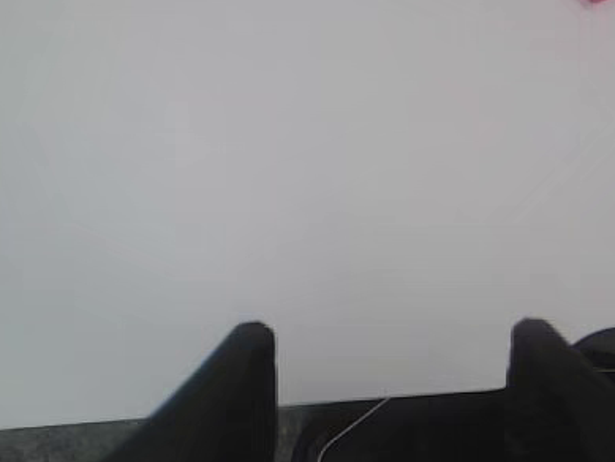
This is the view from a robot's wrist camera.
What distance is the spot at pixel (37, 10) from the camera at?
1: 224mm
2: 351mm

2

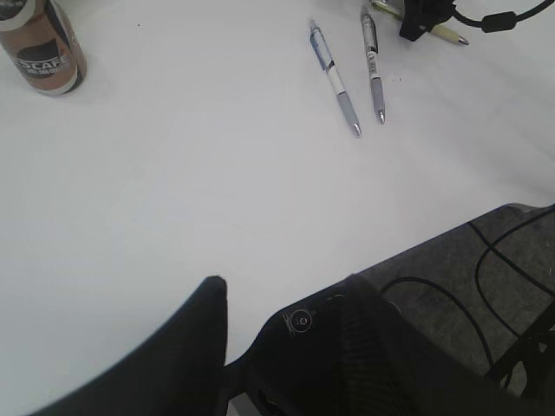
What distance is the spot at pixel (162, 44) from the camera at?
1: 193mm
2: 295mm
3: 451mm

3

